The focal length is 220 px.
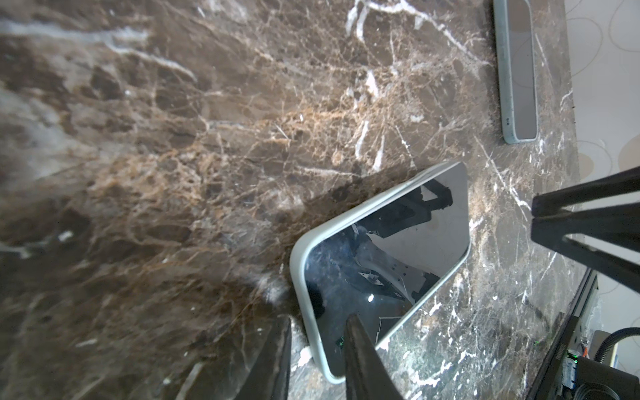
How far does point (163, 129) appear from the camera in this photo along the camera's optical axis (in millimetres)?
83

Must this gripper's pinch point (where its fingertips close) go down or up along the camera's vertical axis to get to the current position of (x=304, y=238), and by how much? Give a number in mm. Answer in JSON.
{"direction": "up", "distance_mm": 35}

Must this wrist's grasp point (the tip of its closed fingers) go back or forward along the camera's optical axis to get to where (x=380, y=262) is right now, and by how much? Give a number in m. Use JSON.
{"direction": "forward", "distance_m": 0.026}

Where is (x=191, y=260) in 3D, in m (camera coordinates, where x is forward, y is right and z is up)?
(0.087, -0.048, -0.022)

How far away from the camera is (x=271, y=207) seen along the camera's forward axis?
10.4cm

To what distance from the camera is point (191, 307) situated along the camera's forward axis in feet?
0.28

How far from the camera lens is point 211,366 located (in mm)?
90

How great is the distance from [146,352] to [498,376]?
0.31 meters

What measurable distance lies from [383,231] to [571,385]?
0.41 m

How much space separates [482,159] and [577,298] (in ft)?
1.30

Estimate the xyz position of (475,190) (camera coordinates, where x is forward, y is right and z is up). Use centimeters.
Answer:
(20.7, 14.7, 0.8)

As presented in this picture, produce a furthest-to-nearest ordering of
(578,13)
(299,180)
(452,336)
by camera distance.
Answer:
(578,13) → (452,336) → (299,180)

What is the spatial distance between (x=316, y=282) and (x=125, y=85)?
99mm

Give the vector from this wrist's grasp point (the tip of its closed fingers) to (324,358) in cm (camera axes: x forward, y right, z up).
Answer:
(0.8, 0.4, -1.7)

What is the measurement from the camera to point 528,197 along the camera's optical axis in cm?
28.0

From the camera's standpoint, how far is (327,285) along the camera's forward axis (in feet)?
0.33

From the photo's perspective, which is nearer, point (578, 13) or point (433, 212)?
point (433, 212)

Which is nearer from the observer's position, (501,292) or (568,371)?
(501,292)

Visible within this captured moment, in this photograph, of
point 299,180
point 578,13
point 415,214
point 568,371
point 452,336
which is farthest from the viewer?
point 578,13

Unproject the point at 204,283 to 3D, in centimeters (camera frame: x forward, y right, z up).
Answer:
(8.9, -4.4, -3.1)

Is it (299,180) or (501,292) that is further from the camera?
(501,292)

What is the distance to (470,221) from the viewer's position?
0.20 meters

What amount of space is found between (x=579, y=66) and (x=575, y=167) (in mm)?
189

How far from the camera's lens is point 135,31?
0.08 m

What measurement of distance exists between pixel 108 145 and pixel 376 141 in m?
0.13

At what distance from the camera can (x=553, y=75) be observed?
0.35 meters

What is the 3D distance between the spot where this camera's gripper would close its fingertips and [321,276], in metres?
0.02
